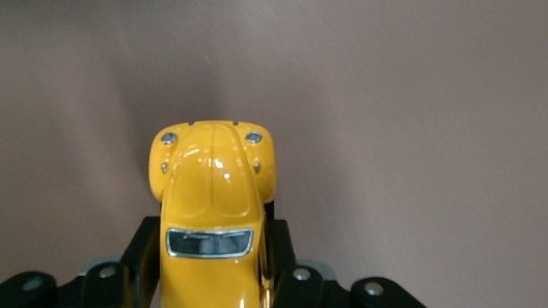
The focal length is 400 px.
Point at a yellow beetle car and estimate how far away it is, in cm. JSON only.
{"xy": [212, 167], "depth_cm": 13.9}
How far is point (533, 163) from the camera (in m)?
0.224
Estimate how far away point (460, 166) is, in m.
0.225
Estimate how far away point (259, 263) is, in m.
0.138
